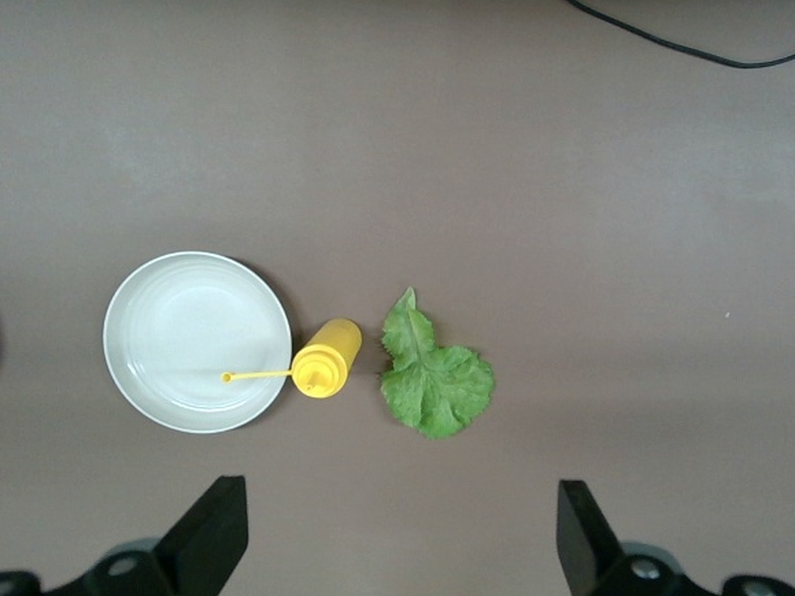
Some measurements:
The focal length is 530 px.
<question>Relative to the gripper, is the yellow squeeze bottle on the left? (yes/no)</question>
<answer>Yes.</answer>
<question>Measure the gap from the fingertips to the leaf. Report lengths in meters. Digits only.</question>
<answer>0.428</answer>
<question>Depth to the yellow squeeze bottle, please. Report lengths in meters. Digits only.</question>
<answer>0.444</answer>
